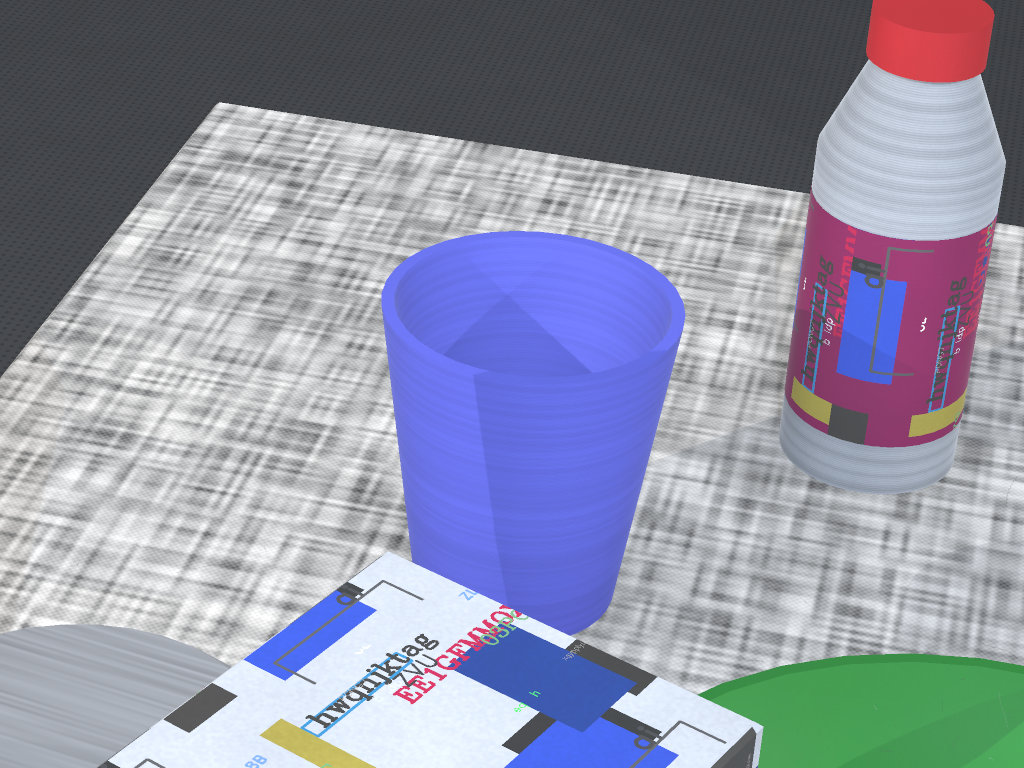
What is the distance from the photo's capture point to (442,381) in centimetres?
57.1

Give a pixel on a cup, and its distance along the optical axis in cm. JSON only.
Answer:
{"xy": [526, 446], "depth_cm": 57.5}

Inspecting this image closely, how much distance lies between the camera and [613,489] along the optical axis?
1.946ft

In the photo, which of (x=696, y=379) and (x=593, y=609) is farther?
(x=696, y=379)

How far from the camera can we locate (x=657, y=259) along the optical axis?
781 mm

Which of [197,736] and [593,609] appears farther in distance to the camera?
[593,609]

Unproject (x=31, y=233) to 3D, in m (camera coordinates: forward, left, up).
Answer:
(2.285, 0.430, 0.135)

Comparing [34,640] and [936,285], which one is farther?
[936,285]

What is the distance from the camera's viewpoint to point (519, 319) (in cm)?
62.9

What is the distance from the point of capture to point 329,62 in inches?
103.43

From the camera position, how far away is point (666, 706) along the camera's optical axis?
0.35 m

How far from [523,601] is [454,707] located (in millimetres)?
259

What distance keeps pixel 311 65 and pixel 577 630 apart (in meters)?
2.05

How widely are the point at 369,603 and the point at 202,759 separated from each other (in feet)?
0.13

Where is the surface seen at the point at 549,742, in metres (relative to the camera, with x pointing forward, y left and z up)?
(0.341, -0.005, -0.048)

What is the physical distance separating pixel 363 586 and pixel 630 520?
24.9 cm

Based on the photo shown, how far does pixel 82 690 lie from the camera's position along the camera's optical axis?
41.7cm

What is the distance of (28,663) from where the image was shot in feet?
1.39
